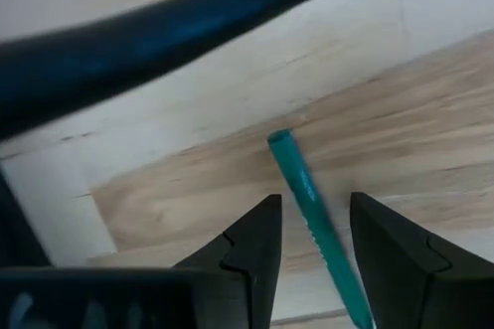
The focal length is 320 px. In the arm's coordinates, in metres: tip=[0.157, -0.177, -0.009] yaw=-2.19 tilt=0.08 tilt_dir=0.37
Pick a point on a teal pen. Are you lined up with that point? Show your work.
Teal pen: pixel (310, 215)
Where the gripper would land: (317, 201)
Gap right in the image ~ -0.002 m
Gap up in the image ~ -0.005 m
Image right, in the arm's axes = (cos(yaw), sin(yaw)) = (cos(-2.19), sin(-2.19)) = (-0.580, -0.814)
Image up, in the arm's axes = (-sin(yaw), cos(yaw)) = (0.814, -0.580)
Move = gap right * image right + gap up * image up = -0.002 * (-0.580, -0.814) + (-0.005) * (0.814, -0.580) = (-0.003, 0.005) m
New position = tip + move = (0.157, -0.177) + (-0.003, 0.005) = (0.154, -0.172) m
Distance to move = sqrt((-0.003)**2 + 0.005**2) = 0.006 m
Lined up (within 0.02 m)? 0.006 < 0.02, so yes
